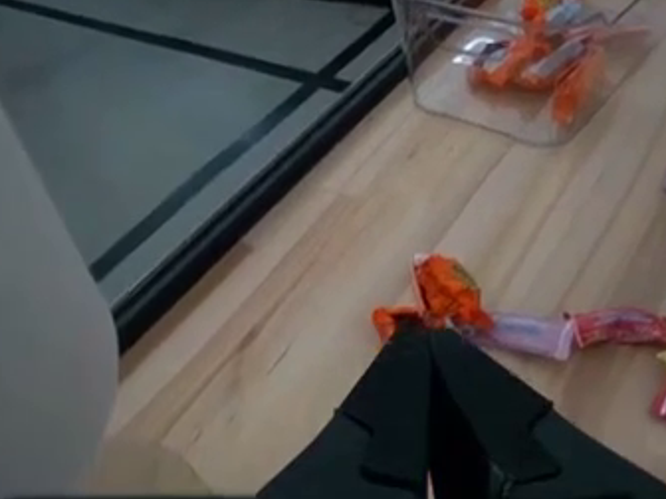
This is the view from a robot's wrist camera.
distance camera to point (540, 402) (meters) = 0.076
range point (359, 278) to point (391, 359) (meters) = 0.338
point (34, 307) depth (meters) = 0.152
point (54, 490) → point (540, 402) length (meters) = 0.127
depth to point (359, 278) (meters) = 0.429
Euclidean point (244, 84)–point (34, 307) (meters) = 2.214
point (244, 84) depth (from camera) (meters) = 2.271
